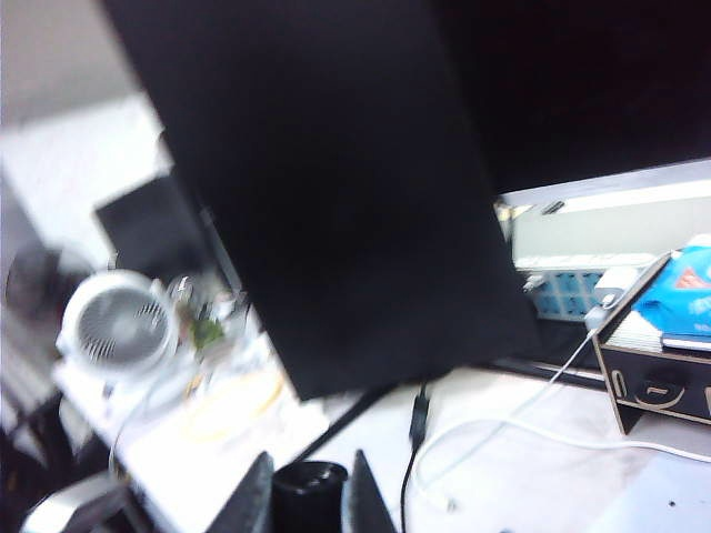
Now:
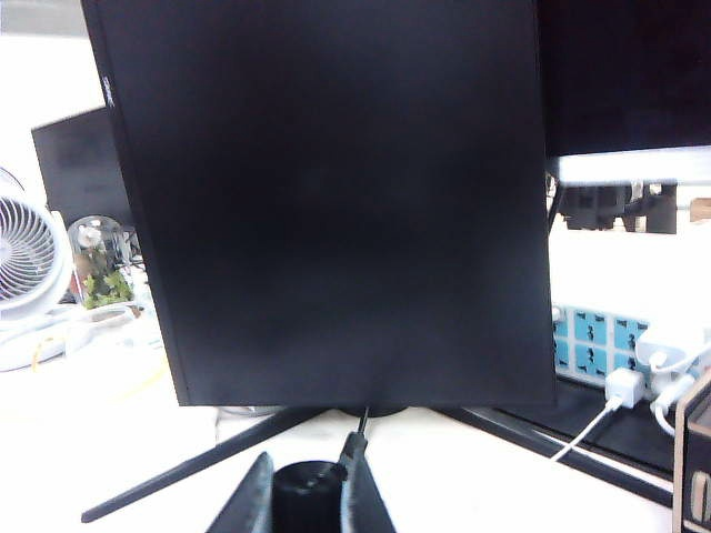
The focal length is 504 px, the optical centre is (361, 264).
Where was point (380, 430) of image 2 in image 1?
[437, 389]
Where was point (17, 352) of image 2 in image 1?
[161, 397]
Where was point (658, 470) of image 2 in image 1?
hidden
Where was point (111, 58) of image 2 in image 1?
[205, 199]
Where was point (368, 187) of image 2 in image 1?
[386, 239]
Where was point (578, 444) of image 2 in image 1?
[567, 368]
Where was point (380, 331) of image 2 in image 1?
[418, 326]
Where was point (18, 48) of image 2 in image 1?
[50, 138]
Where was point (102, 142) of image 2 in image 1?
[159, 212]
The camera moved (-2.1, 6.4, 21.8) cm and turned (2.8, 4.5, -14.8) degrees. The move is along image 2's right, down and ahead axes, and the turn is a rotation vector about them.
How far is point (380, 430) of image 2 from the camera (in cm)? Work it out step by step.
Same point in image 1: (437, 389)
Lens distortion: small
Without the rotation = (437, 389) rotated by (-2.8, -4.5, 14.8) degrees = (360, 425)
Parallax in x = 360 - 380 = -20 px
Pixels from centre = 360 - 361 = -1 px
Depth = (focal length * move right - pixels from centre * move ahead) / parallax = (504 * (-2.1) - (-1) * 21.8) / (-20) = (-1058.4 - (-21.8)) / (-20) = -1036.6 / (-20) = 51.8 cm
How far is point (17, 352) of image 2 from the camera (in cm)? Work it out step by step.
Same point in image 1: (161, 397)
Lens distortion: small
Without the rotation = (161, 397) rotated by (-2.8, -4.5, 14.8) degrees = (79, 365)
Parallax in x = 79 - 17 = 62 px
Pixels from centre = 79 - 361 = -282 px
Depth = (focal length * move right - pixels from centre * move ahead) / parallax = (504 * (-2.1) - (-282) * 21.8) / 62 = (-1058.4 - (-6147.6)) / 62 = 5089.2 / 62 = 82.1 cm
